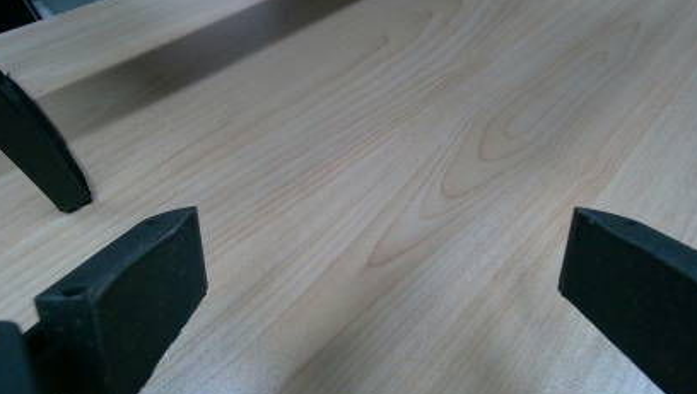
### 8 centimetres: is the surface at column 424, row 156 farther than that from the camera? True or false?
True

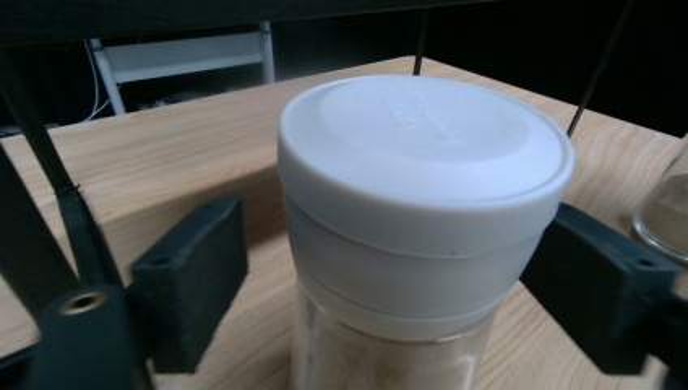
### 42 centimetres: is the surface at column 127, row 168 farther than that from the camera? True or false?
False

